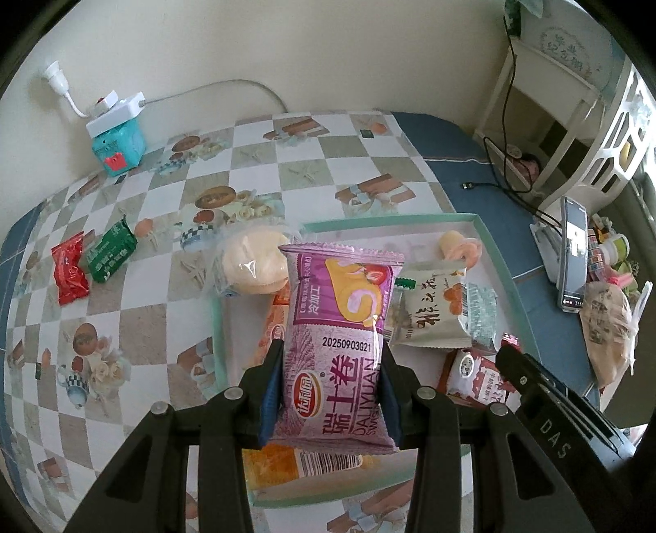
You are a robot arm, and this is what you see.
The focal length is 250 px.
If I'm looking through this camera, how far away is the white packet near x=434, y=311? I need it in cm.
around 19.6 centimeters
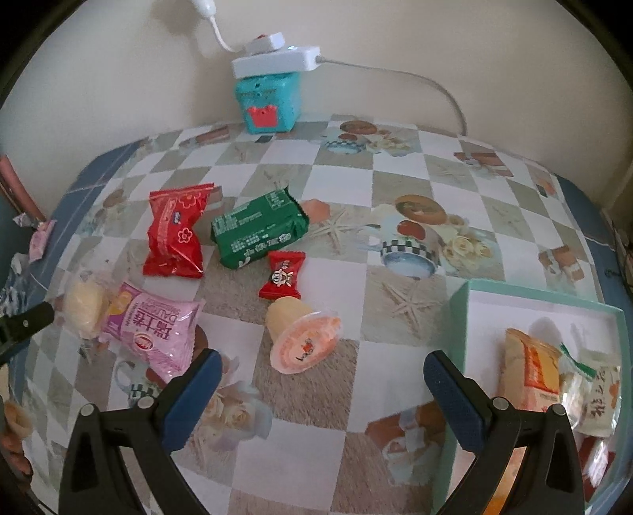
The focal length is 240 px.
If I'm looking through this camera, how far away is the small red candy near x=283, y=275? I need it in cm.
around 16.9 centimeters
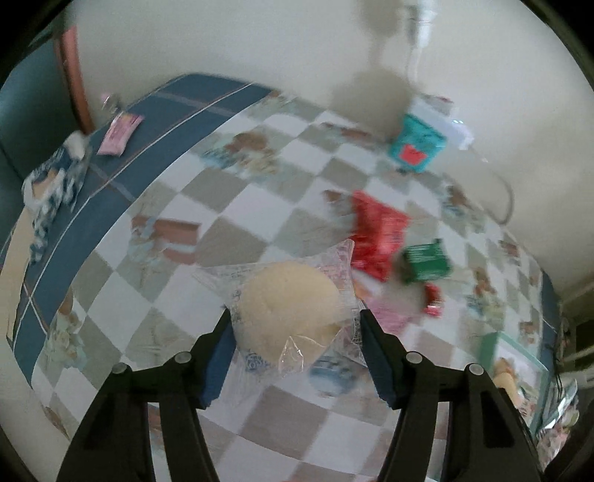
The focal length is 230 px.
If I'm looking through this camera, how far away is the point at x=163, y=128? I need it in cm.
around 29.9 centimeters
